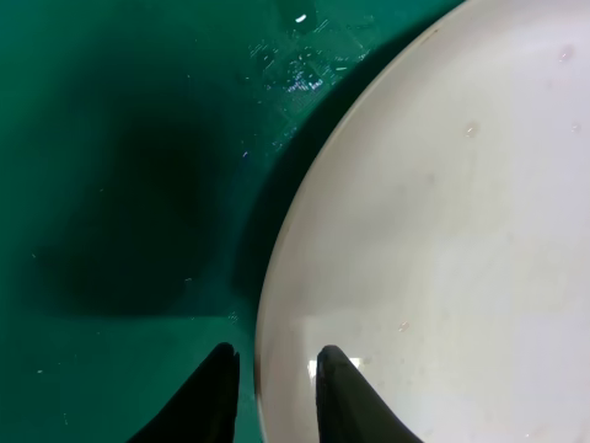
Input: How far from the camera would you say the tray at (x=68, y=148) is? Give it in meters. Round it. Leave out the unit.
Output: 0.09
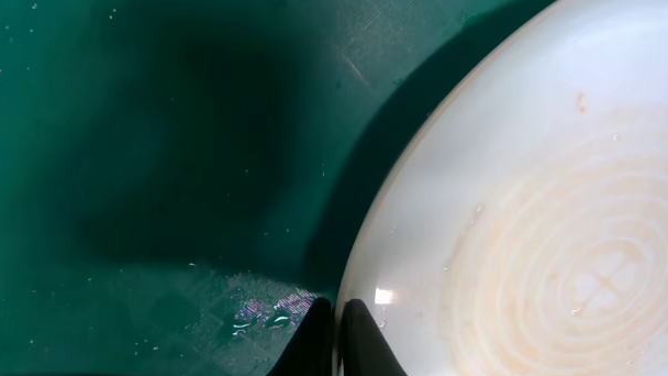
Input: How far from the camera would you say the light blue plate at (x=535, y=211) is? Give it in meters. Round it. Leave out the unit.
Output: 0.10
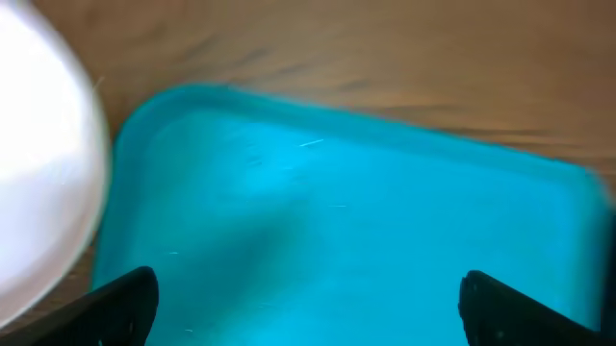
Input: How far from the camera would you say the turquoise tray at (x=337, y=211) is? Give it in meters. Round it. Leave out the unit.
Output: 0.23
